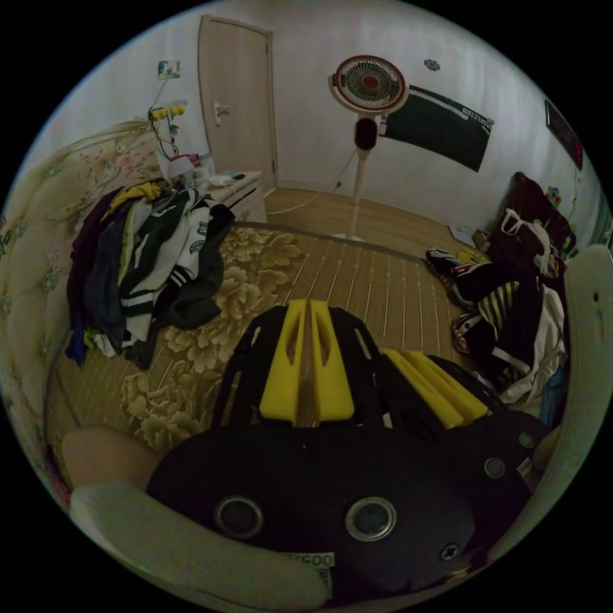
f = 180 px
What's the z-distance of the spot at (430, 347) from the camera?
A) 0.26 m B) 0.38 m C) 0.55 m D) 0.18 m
C)
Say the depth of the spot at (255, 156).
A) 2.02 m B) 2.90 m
A)
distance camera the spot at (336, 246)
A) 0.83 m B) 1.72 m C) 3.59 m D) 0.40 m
A)
